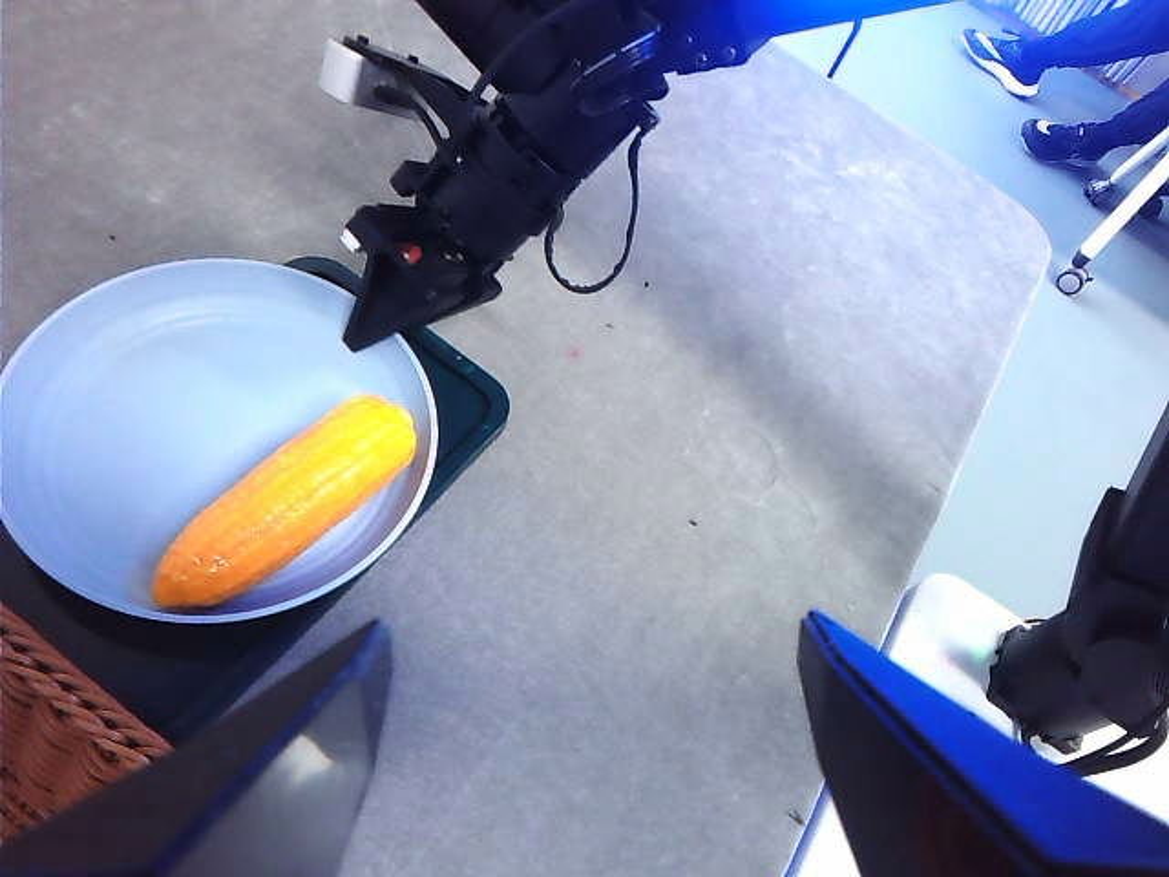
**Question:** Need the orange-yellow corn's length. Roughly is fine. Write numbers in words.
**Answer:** fifteen centimetres

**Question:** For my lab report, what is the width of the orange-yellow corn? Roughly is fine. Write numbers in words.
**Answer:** five centimetres

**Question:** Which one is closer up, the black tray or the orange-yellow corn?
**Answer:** the orange-yellow corn

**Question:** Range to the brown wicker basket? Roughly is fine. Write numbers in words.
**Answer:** thirty centimetres

